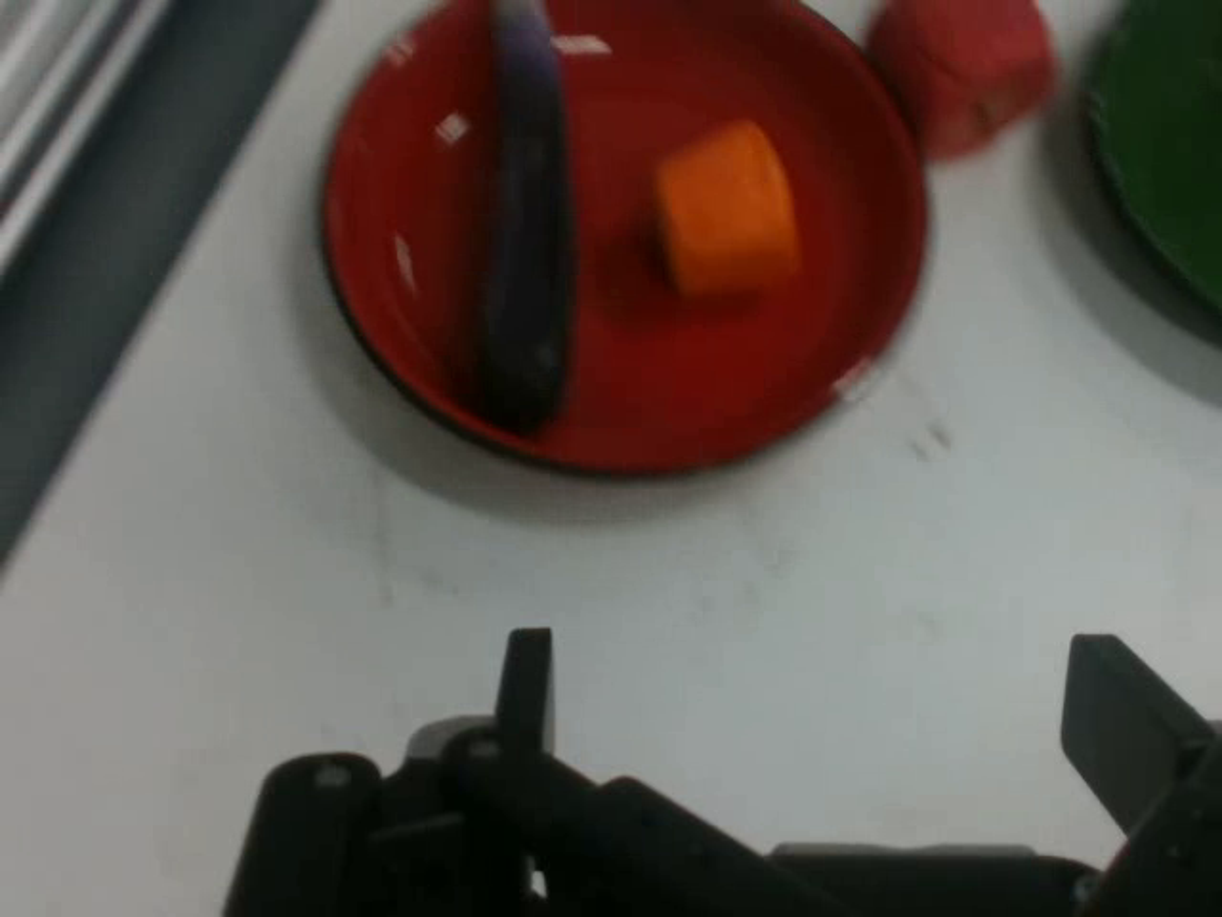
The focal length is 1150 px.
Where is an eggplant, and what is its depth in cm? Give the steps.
Location: (531, 272)
Edge pixels: (495, 215), (573, 218)
Size in the image = √((573 - 495)² + (218 - 215)²) = 78 px
Actual size ≈ 3.1 cm
Depth = focal length × actual size / size in the image = 1150 × 3.1 / 78 = 45.7 cm
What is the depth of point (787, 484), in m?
0.451
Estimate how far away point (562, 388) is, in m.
0.437
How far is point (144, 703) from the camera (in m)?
0.419
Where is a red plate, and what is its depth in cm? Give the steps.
Location: (684, 386)
Edge pixels: (325, 237), (923, 237)
Size in the image = 923 - 325 = 598 px
Actual size ≈ 23.4 cm
Depth = focal length × actual size / size in the image = 1150 × 23.4 / 598 = 45.0 cm
